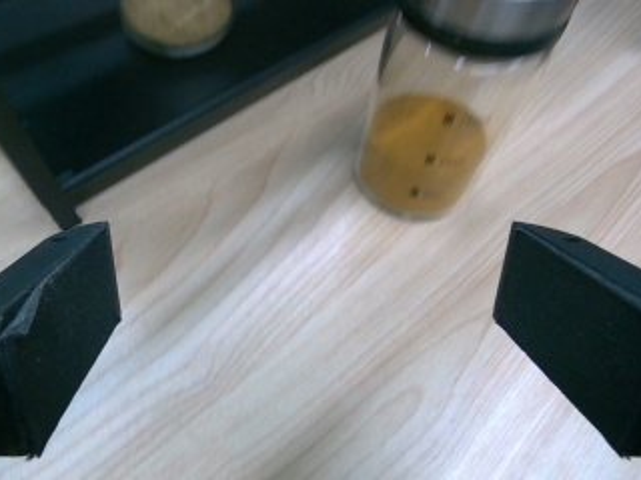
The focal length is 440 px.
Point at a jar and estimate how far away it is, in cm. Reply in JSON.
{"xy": [467, 47], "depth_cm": 12.9}
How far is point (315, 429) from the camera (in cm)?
14.9
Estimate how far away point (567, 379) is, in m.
0.079
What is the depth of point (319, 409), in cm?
15.3
